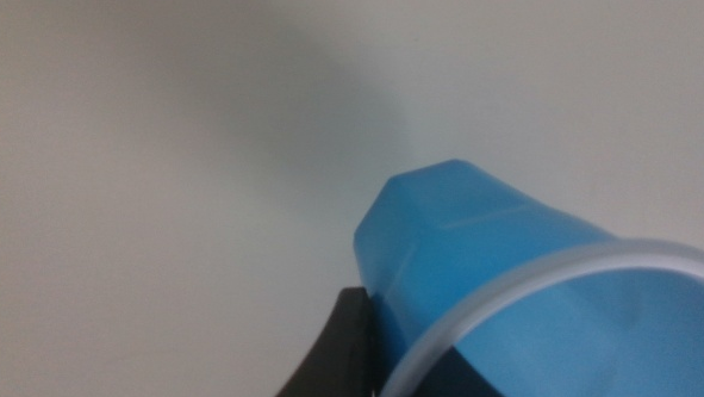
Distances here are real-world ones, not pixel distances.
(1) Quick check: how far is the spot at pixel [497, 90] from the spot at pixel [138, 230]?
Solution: 12.5 cm
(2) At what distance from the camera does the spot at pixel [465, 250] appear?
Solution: 16.3 cm
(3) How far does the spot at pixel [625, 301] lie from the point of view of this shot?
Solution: 17.9 cm
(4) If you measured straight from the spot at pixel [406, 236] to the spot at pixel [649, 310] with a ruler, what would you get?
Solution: 9.1 cm
